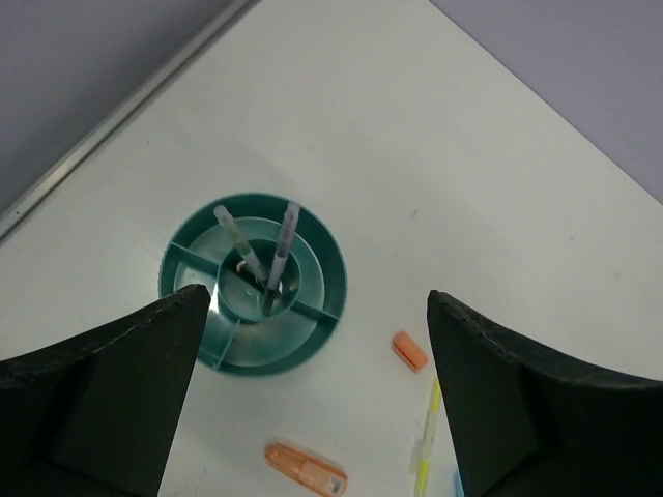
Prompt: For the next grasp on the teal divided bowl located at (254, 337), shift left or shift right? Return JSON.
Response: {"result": "left"}

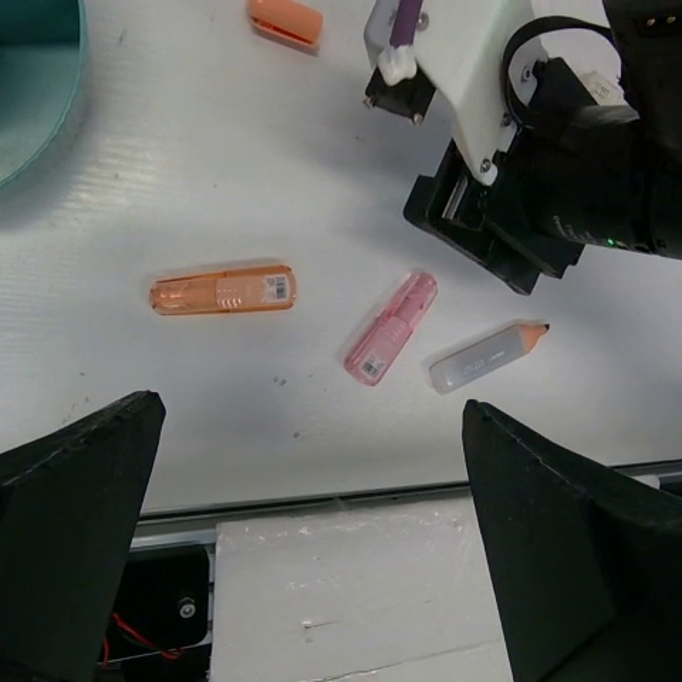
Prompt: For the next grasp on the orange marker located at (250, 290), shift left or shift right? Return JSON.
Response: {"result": "left"}

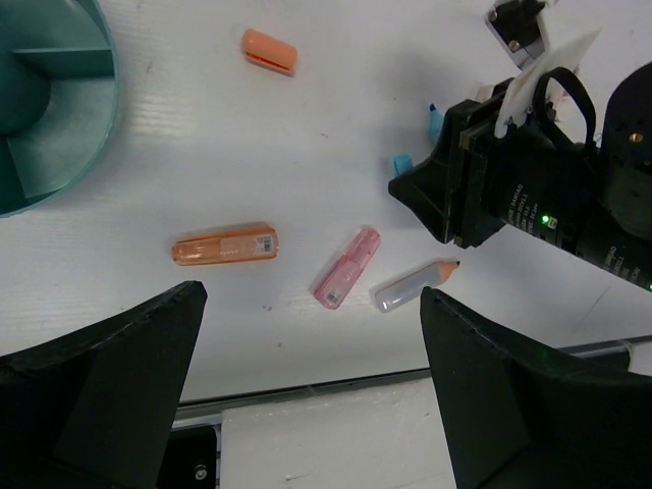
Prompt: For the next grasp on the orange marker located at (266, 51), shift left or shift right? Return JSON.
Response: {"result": "left"}

